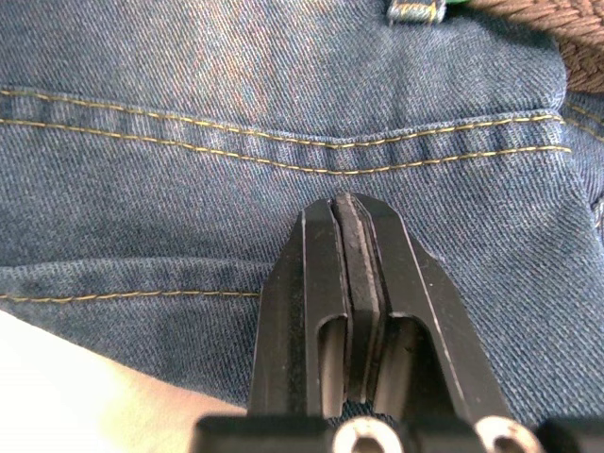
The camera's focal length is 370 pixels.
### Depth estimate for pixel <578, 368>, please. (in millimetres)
77 millimetres

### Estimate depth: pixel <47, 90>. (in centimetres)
9.4 centimetres

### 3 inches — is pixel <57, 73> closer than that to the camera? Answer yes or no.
no

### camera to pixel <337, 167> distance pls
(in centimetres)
10.4 centimetres

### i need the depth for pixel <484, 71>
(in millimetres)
105 millimetres

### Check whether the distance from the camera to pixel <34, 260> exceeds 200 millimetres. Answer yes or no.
no

